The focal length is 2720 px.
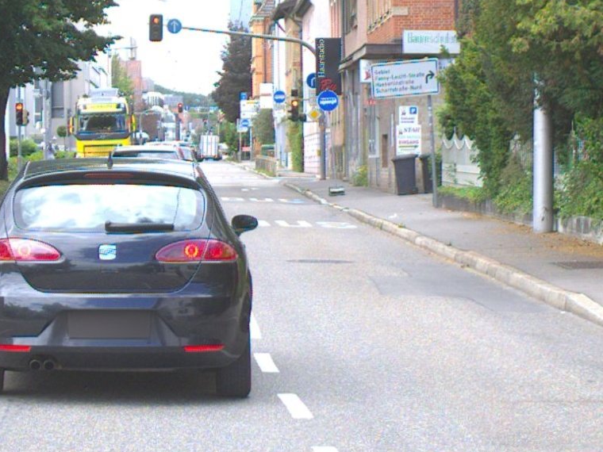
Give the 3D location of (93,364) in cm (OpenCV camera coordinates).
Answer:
(-118, 78, 1537)

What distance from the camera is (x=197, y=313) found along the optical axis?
15384mm

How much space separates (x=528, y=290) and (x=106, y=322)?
1540 centimetres

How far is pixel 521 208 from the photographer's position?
47.7m

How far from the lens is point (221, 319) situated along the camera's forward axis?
15409 mm

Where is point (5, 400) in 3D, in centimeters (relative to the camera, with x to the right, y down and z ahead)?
(-173, 101, 1582)

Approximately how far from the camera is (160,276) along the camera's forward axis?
15.4 meters

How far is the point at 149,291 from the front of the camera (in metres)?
15.4

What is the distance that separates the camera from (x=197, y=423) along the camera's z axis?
15277 millimetres

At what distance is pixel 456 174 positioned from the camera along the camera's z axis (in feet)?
199

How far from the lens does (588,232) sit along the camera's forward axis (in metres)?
39.6

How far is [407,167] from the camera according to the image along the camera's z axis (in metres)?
77.2

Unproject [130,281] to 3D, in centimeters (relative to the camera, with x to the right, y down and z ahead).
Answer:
(-97, 31, 1537)
